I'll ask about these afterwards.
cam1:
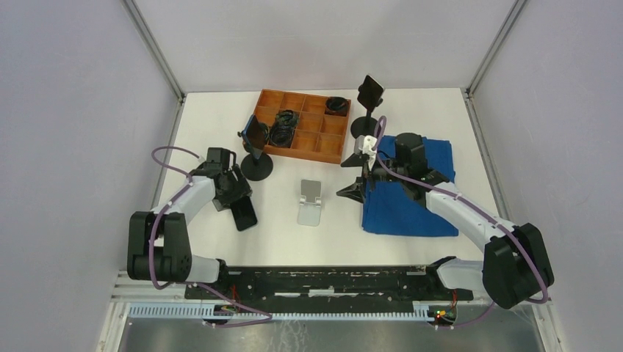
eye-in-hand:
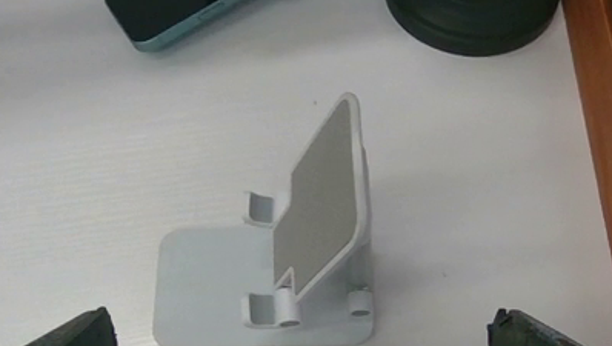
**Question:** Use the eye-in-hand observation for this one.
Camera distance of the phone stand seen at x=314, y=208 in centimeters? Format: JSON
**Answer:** {"estimate_cm": 26.6}

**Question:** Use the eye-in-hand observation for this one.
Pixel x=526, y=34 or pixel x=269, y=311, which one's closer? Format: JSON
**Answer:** {"estimate": "pixel x=269, y=311"}

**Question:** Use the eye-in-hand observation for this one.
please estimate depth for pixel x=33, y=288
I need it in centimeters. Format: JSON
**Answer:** {"estimate_cm": 34.7}

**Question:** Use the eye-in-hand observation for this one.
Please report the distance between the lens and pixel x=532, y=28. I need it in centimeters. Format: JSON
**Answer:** {"estimate_cm": 42.0}

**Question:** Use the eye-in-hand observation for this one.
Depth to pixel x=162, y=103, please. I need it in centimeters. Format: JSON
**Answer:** {"estimate_cm": 40.9}

